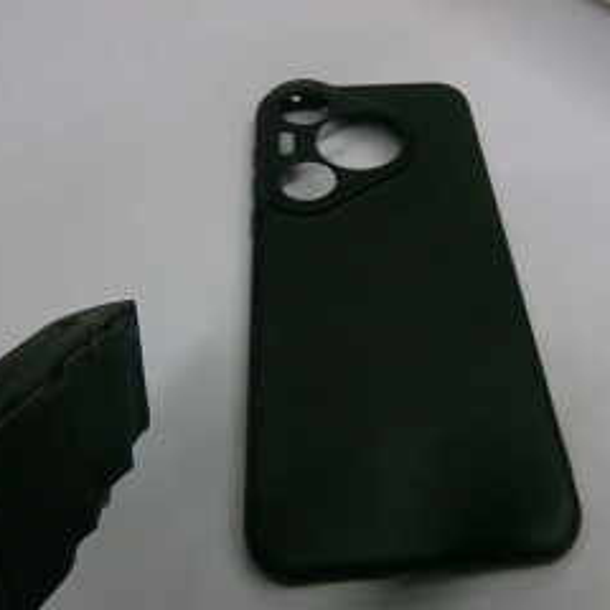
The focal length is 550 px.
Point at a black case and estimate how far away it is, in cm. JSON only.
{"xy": [397, 334], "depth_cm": 14.7}
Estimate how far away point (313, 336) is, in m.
0.147
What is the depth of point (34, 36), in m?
0.232
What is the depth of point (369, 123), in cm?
19.6
